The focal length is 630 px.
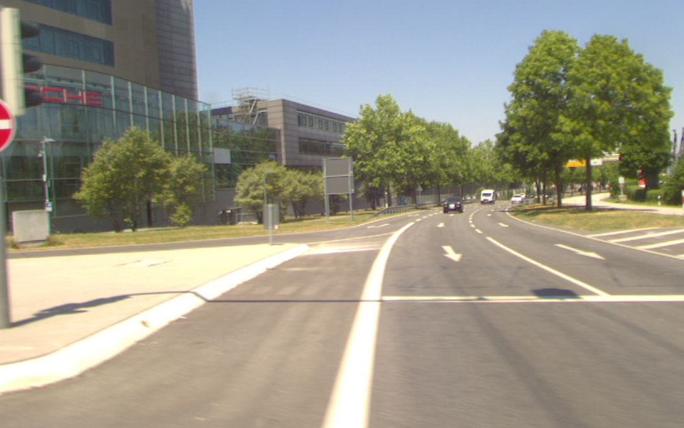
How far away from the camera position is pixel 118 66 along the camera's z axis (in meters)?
56.0

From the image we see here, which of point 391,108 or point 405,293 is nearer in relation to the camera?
point 405,293

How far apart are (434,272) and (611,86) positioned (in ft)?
114

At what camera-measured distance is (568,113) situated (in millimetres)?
47092

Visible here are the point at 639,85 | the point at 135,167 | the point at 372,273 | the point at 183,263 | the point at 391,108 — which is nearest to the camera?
the point at 372,273

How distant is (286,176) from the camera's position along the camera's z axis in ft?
203

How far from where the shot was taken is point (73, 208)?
1535 inches

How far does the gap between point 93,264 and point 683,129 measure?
3095 inches

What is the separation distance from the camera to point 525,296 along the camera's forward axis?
976 centimetres

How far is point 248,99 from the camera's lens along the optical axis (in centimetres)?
7807

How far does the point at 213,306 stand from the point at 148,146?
93.0 feet

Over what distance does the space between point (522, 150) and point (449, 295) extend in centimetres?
5185

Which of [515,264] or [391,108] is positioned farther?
[391,108]

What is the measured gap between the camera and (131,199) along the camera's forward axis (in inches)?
1457

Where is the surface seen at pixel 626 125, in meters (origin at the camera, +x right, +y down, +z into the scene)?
(20.13, -6.05, 44.08)

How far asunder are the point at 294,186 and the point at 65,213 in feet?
84.0

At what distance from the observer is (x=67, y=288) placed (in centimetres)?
1005

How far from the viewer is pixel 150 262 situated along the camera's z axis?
47.4 ft

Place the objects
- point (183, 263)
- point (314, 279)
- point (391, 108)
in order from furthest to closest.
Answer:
point (391, 108)
point (183, 263)
point (314, 279)

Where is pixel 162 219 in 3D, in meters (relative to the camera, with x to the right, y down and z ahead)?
(-14.09, 0.37, 49.56)

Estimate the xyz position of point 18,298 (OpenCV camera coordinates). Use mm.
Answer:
(-4533, 1142, 8931)

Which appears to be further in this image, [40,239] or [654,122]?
[654,122]

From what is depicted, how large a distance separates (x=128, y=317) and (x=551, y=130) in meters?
46.1
